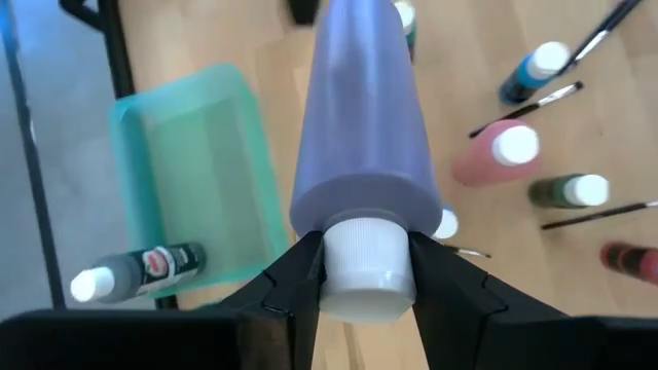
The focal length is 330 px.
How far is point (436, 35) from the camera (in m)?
0.412
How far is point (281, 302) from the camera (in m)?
0.062
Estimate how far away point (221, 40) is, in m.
0.471
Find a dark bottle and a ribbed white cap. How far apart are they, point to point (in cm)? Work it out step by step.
Dark bottle: pixel (135, 271), depth ≈ 33.6 cm
Ribbed white cap: pixel (362, 269), depth ≈ 8.4 cm
Gap across the image ≈ 21.8 cm
Depth gap = 33.6 − 8.4 = 25.2 cm
Distance = √(gap across the image² + depth gap²) = √(21.8² + 25.2²) = 33.3 cm
